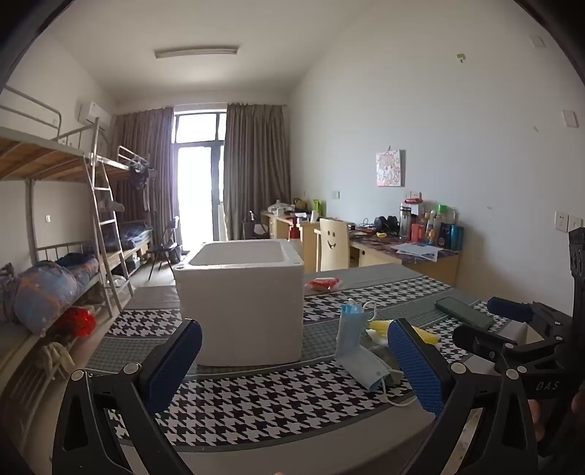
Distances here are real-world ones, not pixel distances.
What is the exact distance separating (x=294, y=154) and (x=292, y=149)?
135mm

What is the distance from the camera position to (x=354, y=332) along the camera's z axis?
30.4 cm

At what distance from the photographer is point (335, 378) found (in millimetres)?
284

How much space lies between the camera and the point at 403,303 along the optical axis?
50.7 centimetres

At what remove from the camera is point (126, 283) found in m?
1.725

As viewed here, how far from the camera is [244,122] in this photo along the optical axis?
3.433m

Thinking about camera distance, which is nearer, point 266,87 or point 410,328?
point 410,328

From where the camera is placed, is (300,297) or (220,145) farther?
(220,145)

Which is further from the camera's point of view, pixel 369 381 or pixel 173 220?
pixel 173 220

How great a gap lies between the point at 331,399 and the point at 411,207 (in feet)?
4.540

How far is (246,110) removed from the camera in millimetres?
3378

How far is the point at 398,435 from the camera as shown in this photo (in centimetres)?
17.3

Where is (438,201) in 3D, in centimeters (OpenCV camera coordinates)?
(94.3, -34.8, 122.6)

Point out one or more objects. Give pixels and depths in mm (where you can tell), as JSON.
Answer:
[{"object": "sponge", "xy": [380, 325], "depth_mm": 332}, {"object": "bunk bed", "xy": [55, 291]}, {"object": "white foam box", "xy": [243, 300], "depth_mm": 278}, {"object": "mask", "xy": [357, 347], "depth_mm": 319}]

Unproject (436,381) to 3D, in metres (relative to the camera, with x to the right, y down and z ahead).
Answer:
(0.051, 0.046, 0.060)

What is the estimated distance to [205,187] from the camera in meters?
3.634

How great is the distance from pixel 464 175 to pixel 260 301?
1.384 metres

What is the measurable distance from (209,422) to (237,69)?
12.965ft
